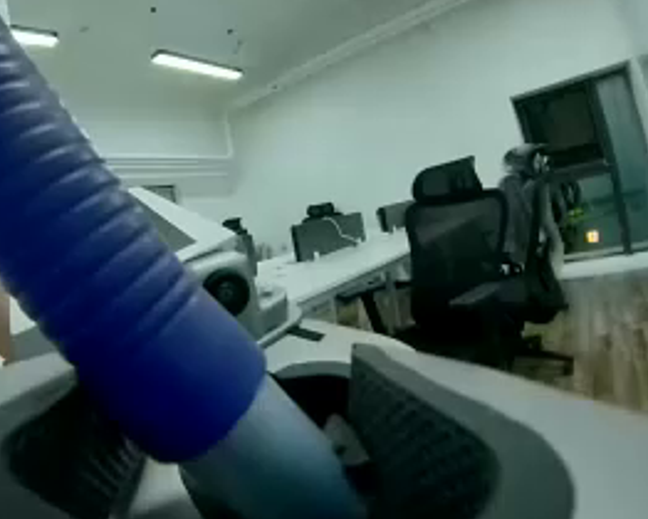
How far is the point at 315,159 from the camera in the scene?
15.809 ft

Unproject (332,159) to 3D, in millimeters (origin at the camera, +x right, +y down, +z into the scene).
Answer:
(134, -1265, 4693)

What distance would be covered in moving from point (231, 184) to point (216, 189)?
301 mm

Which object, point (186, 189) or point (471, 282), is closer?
point (471, 282)

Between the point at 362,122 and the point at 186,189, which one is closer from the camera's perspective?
the point at 362,122

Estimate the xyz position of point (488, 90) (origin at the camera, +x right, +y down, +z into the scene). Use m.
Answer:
(1.776, -1.661, 3.565)

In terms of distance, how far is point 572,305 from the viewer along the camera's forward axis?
2.87m

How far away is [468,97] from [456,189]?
2646 millimetres

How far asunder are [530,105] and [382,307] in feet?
8.41

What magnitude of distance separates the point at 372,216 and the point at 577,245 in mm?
2310

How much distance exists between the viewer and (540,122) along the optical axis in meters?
3.56

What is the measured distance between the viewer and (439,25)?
3590 millimetres

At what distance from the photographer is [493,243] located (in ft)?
4.94

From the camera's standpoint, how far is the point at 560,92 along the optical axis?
3.36 m

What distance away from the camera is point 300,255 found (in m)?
2.43

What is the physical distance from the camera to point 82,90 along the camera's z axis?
3.54 metres

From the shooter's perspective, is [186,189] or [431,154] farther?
[186,189]
